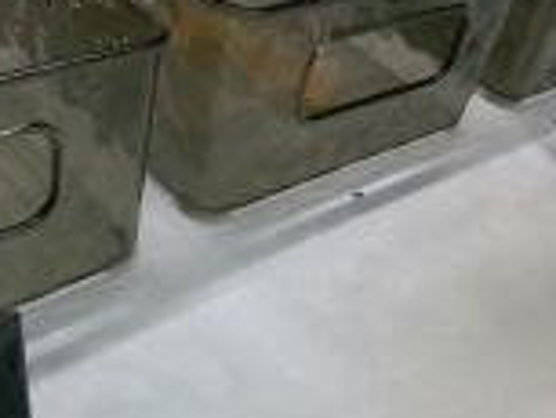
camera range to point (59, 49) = 24.6 cm.
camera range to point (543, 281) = 28.3 cm.
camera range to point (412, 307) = 25.8 cm.
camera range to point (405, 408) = 22.3 cm.
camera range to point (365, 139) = 30.7 cm.
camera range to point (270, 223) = 27.7 cm.
